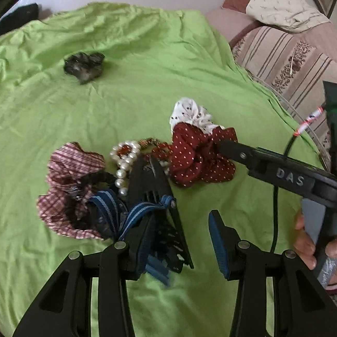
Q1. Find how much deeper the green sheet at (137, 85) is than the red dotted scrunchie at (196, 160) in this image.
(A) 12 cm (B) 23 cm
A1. A

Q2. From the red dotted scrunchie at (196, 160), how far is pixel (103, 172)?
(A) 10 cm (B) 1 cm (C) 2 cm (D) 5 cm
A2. A

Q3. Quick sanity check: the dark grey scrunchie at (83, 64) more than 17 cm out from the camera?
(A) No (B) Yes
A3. B

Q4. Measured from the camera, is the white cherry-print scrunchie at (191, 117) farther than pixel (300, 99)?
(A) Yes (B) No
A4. B

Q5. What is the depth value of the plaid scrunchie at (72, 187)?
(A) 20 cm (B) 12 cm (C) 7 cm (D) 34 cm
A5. B

